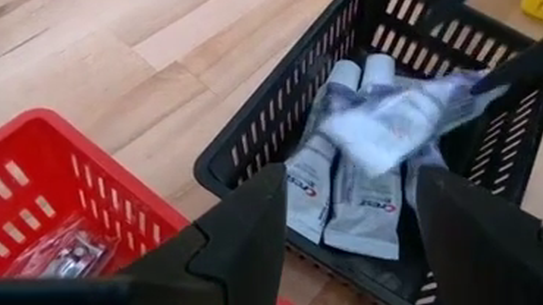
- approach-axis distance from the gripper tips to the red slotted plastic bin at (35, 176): 0.06 meters
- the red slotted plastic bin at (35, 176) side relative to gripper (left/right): left
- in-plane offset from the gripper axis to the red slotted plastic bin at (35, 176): 0.11 meters to the left, 0.03 meters down
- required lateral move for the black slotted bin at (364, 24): right
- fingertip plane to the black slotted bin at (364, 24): 0.17 meters
